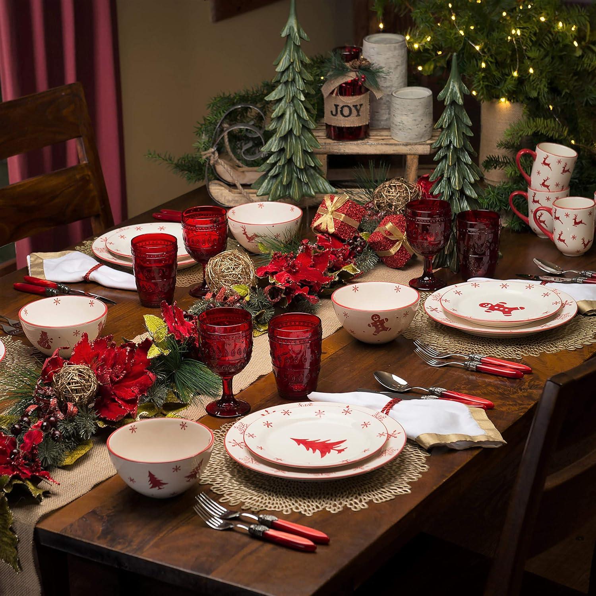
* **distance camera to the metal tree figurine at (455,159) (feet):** 9.5
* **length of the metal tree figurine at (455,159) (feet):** 1.6
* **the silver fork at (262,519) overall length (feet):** 0.6
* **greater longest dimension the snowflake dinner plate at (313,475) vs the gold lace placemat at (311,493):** gold lace placemat
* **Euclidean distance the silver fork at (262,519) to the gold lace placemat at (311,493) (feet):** 0.4
